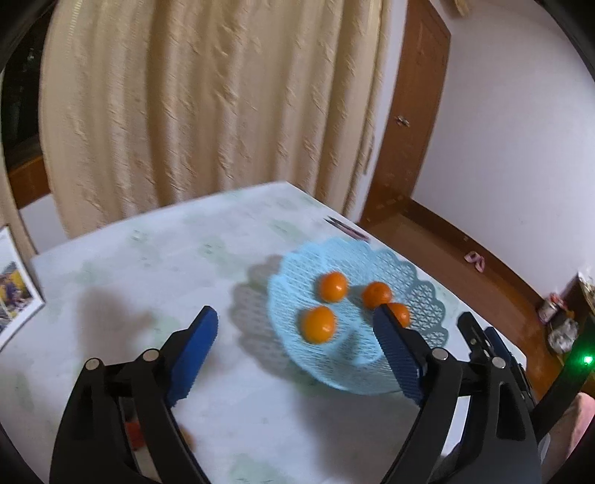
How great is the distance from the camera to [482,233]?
5.587 ft

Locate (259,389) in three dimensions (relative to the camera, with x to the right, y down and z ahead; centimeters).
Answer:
(-3.6, 14.3, 19.3)

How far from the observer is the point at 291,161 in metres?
0.807

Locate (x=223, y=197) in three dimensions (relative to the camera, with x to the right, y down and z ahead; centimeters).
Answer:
(-15.1, -10.2, 45.7)

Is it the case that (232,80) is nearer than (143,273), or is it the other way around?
(143,273)

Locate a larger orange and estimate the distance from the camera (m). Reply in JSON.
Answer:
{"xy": [318, 324], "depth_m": 0.229}

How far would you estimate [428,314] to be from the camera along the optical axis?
0.246m

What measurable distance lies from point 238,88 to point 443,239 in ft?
7.610

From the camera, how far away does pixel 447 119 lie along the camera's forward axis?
1602mm

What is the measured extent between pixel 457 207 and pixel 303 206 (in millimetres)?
2116

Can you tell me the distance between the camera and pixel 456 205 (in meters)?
1.849

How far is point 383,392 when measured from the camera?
0.507ft

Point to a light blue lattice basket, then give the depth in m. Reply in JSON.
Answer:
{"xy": [420, 294], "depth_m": 0.271}

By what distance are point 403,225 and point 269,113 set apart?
185.1 cm

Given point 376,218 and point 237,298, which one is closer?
point 237,298

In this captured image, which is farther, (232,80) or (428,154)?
(428,154)

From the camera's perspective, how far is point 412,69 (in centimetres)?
106.5

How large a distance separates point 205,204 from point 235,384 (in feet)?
1.123

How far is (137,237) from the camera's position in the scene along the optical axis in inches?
13.10
